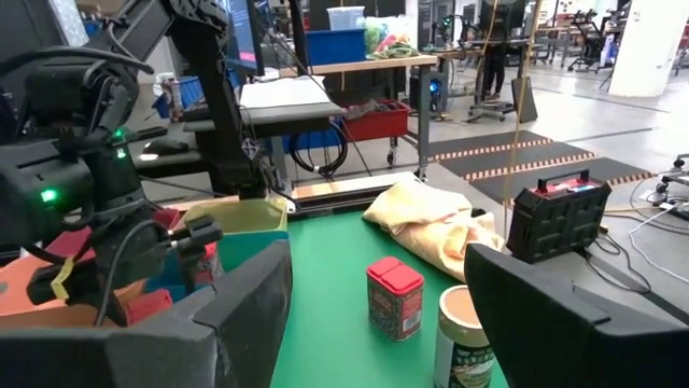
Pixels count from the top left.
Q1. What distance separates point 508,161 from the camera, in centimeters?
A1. 328 cm.

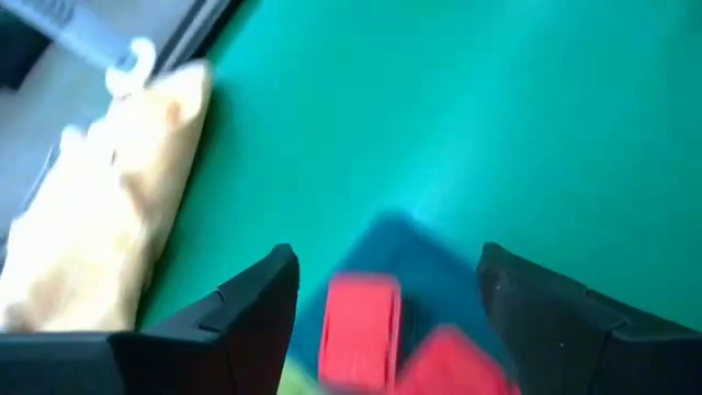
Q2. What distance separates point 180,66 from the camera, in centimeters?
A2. 43 cm.

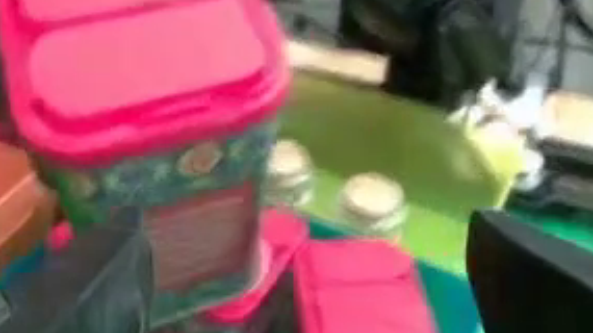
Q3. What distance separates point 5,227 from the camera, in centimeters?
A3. 31 cm.

